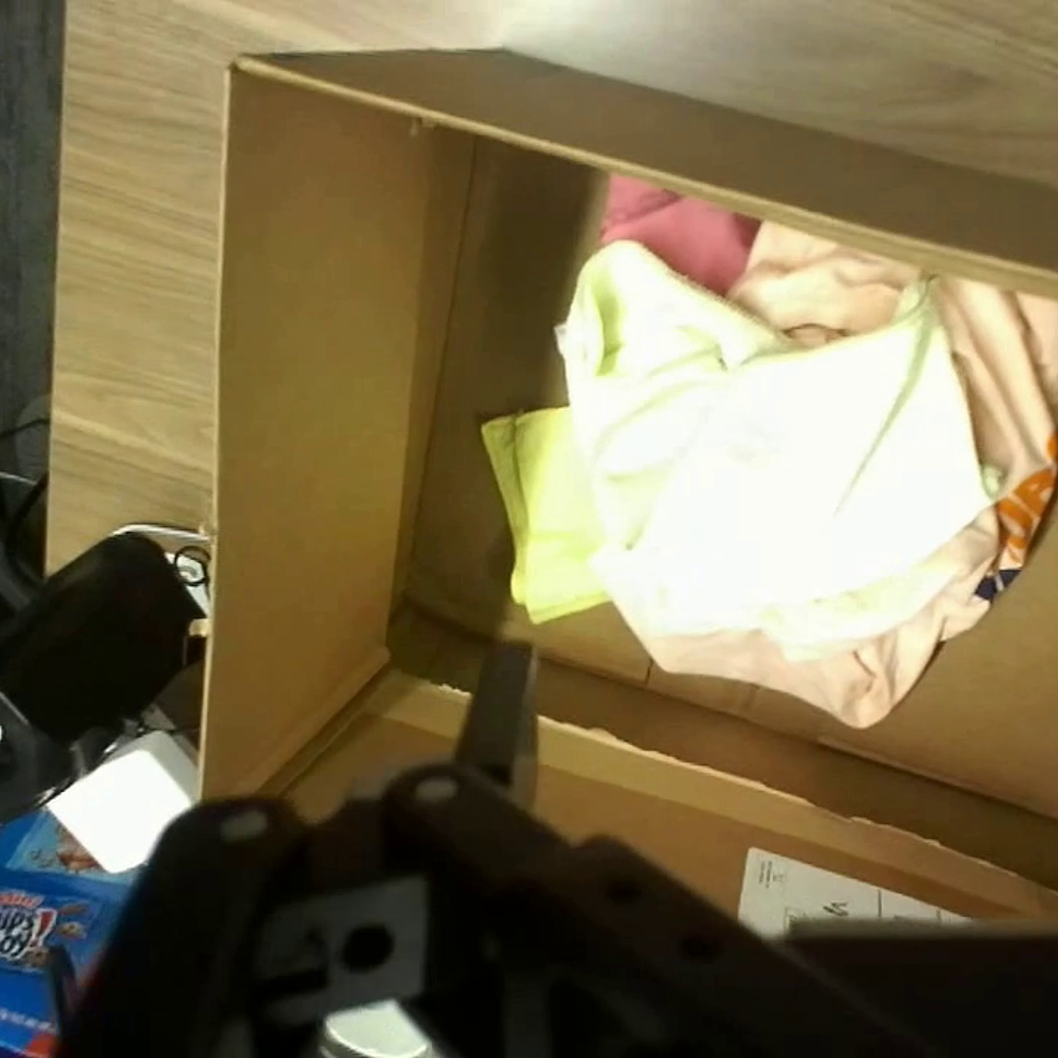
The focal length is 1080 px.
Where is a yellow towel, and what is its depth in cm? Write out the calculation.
Pixel: (548, 515)
Opposite edges: (527, 412), (564, 616)
Size in pixels = √((564 - 527)² + (616 - 412)²) = 207 px
Physical size ≈ 12.8 cm
Distance = focal length · physical size / size in pixels = 1080 · 12.8 / 207 = 66.8 cm
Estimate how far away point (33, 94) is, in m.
1.408
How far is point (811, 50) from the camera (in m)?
0.546
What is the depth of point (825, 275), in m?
0.531
